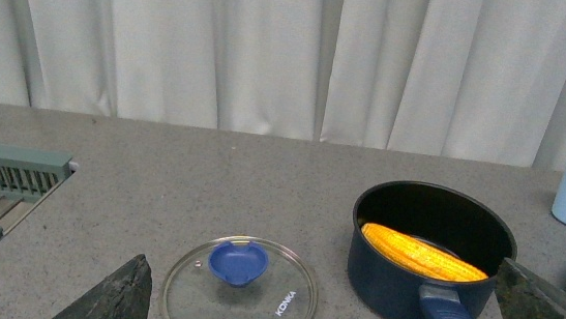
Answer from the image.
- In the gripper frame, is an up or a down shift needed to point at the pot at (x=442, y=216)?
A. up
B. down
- B.
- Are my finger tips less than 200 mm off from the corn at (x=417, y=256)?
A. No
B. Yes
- A.
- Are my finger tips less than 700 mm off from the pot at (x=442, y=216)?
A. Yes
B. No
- A.
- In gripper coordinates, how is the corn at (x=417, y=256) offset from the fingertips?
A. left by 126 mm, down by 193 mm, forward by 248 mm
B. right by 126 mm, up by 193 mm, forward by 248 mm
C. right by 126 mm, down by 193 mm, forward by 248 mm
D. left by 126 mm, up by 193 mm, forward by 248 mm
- C.
